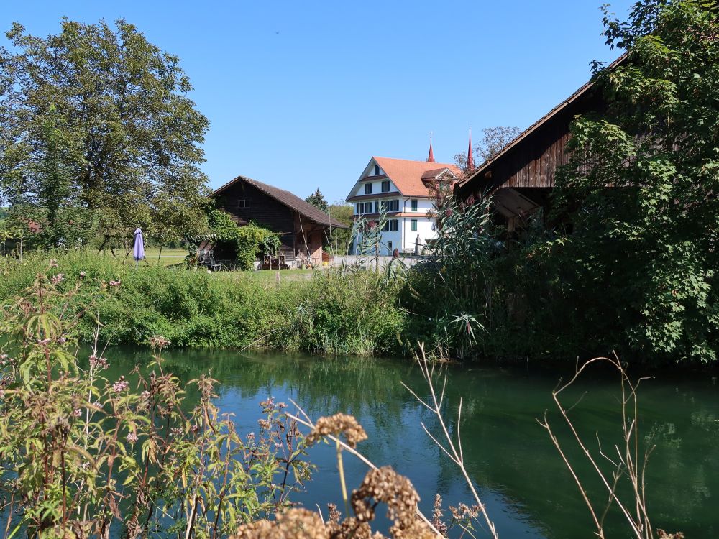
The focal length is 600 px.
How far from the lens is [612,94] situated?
415 inches

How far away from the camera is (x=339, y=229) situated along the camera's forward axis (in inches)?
1593

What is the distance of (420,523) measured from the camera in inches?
60.4

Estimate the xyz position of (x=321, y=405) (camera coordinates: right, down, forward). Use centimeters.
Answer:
(-65, 229, 1013)

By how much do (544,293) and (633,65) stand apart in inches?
197

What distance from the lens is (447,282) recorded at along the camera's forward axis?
1422cm

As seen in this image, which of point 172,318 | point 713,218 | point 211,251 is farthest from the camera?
point 211,251

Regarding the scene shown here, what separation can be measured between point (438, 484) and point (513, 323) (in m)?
7.54

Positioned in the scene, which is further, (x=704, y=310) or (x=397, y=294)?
(x=397, y=294)

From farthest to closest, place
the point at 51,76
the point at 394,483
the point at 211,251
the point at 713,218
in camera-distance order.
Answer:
the point at 211,251 > the point at 51,76 > the point at 713,218 > the point at 394,483

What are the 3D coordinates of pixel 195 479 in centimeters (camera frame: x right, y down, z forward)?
(-81, 104, 298)

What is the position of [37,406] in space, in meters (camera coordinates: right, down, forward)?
(-1.41, 0.60, 2.64)

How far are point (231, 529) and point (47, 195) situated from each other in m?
21.2

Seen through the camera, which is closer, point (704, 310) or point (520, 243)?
point (704, 310)

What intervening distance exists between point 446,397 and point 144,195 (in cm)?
2373

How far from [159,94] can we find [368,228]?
65.9 ft

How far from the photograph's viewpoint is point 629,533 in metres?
5.62

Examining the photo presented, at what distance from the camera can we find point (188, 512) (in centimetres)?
327

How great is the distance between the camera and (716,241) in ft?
33.7

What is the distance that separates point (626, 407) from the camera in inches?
380

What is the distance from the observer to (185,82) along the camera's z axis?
32281 mm

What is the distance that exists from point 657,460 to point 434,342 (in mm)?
6475
